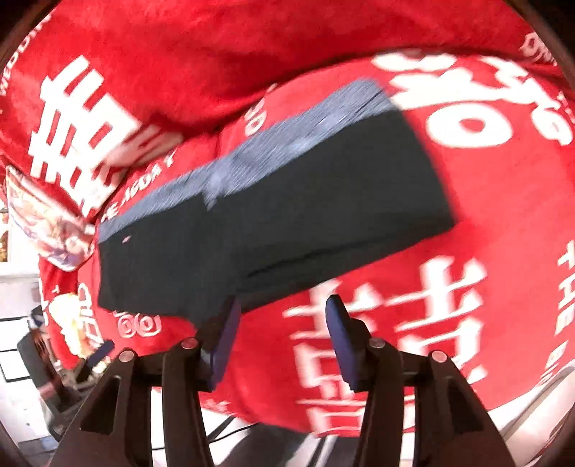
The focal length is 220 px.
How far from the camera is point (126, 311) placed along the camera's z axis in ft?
1.042

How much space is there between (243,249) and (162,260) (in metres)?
0.144

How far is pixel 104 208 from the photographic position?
407mm

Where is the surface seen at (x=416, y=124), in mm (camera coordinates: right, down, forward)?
(146, -131, 183)

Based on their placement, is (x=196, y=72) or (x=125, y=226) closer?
(x=196, y=72)

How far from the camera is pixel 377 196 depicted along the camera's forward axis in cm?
18.5

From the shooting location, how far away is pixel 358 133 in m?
0.192

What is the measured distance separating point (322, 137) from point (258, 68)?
145 mm

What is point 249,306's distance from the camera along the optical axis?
0.237 m

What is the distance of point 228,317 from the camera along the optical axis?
0.097 m

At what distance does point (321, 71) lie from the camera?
0.770ft

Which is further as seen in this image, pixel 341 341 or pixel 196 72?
pixel 196 72

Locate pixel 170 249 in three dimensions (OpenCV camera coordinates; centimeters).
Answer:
(-16.0, 0.6, 28.7)

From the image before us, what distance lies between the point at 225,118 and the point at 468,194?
34.8 cm

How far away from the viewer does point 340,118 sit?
0.651 feet

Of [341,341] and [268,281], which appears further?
[268,281]

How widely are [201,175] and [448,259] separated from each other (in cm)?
30.8
